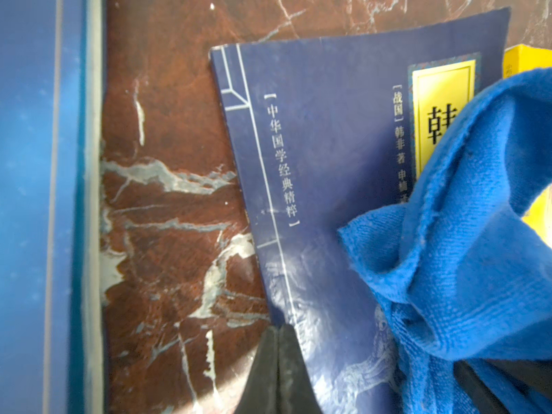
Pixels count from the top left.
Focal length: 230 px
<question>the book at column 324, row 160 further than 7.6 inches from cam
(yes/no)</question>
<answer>No.</answer>
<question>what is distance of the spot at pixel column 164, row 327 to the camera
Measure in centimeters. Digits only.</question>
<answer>8.8</answer>
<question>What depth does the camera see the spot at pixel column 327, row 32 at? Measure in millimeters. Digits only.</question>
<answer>102</answer>
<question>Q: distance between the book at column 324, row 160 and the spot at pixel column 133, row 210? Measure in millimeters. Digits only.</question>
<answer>77</answer>
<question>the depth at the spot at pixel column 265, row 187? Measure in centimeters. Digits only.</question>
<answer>9.6</answer>
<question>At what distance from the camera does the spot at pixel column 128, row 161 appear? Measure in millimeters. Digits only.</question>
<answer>80</answer>
